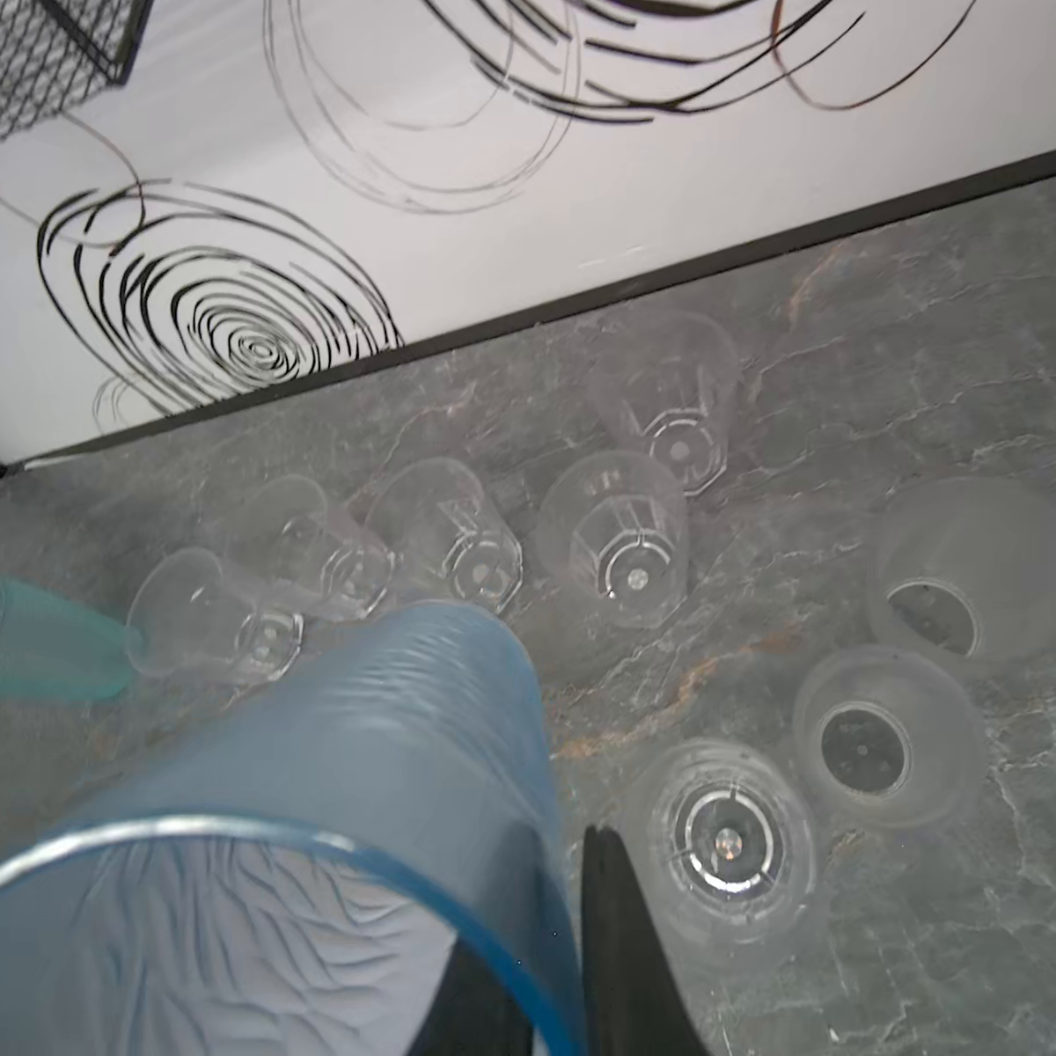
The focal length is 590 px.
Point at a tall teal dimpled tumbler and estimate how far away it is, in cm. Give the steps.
Location: (16, 643)
Edge pixels: (27, 698), (32, 586)
Size in pixels = sqrt((32 - 27)^2 + (698 - 586)^2) = 112 px
Actual size: about 8.0 cm
Distance = focal length * actual size / size in pixels = 590 * 8.0 / 112 = 42.1 cm
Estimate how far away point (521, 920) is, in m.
0.069
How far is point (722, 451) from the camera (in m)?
0.409
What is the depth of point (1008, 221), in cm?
40.2
